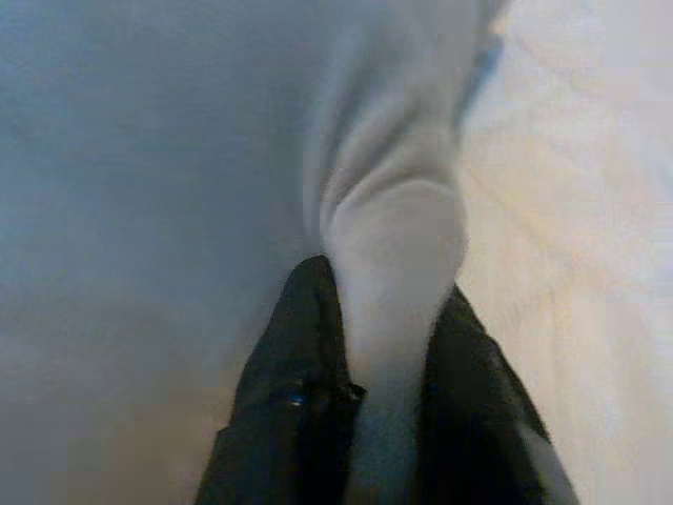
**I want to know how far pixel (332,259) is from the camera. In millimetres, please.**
79 millimetres

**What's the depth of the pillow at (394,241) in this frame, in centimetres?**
7.3 centimetres

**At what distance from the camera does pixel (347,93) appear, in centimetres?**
9.0 centimetres

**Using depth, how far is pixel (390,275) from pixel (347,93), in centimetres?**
4.3 centimetres

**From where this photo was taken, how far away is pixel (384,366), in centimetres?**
6.2 centimetres

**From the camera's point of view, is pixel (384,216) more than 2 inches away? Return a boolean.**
true

